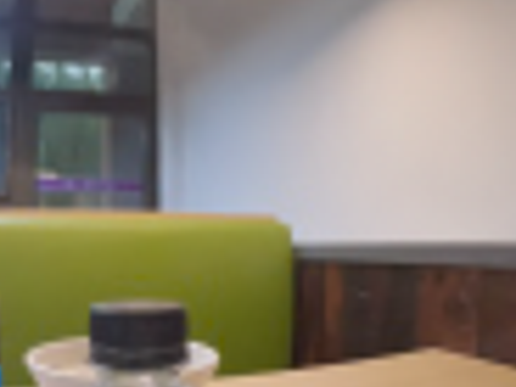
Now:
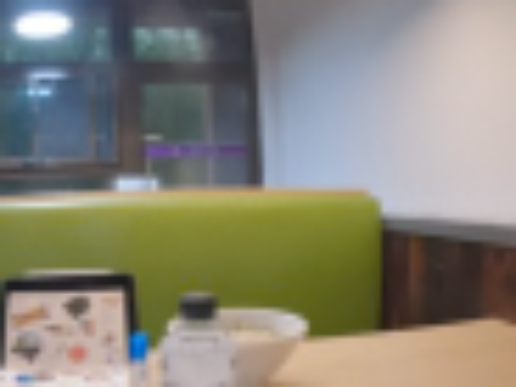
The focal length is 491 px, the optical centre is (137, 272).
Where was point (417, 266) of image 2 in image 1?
[336, 296]
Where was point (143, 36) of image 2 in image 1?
[45, 69]
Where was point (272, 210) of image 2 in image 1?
[168, 232]
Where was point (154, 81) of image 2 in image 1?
[52, 110]
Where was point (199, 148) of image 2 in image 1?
[93, 183]
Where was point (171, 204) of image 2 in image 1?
[53, 225]
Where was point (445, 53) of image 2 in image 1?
[368, 70]
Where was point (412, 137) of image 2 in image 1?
[326, 162]
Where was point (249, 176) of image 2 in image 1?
[146, 214]
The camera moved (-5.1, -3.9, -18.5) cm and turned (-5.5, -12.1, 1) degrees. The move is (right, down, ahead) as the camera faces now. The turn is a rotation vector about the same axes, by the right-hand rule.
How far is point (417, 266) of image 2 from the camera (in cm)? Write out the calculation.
Match in image 1: (336, 296)
Lens distortion: too large to triangulate
Estimated depth ≈ 125.8 cm
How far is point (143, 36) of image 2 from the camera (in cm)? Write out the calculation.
Match in image 1: (45, 69)
Lens distortion: too large to triangulate
Estimated depth ≈ 316.2 cm
